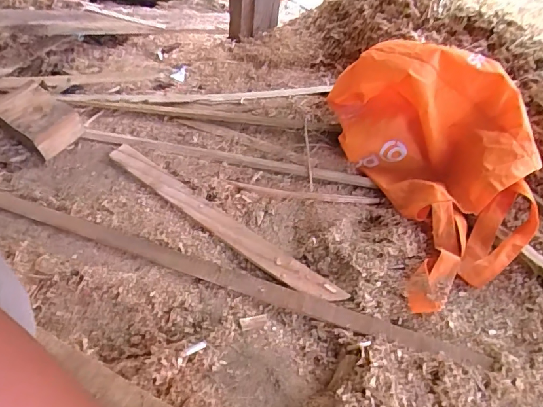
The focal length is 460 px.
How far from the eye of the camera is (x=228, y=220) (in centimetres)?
65.1

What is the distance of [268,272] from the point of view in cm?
60.5

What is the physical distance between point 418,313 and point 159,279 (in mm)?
321

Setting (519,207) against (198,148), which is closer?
(519,207)

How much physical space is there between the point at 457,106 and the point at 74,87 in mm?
650

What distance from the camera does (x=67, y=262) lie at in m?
0.57

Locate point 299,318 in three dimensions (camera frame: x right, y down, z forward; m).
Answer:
(0.034, 0.141, 0.559)

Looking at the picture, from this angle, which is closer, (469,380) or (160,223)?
(469,380)

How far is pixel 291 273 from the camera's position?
1.963 feet

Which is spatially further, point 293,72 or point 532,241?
point 293,72

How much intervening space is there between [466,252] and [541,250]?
0.10 m

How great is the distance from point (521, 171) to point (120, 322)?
57.1 cm

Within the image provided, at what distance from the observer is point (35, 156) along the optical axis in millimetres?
729

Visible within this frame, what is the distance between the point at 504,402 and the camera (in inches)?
19.12

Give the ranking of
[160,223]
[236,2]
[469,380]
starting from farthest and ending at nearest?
[236,2] → [160,223] → [469,380]

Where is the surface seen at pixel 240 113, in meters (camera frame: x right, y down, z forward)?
(-0.055, -0.162, 0.827)

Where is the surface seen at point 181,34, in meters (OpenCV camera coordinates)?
(-0.210, -0.397, 1.078)

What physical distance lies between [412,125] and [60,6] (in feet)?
2.83

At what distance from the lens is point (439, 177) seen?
71.5 cm

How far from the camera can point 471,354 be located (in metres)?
0.53

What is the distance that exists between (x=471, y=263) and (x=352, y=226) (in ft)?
0.54

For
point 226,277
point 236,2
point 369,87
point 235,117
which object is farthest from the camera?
point 236,2

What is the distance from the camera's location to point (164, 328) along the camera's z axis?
532 millimetres
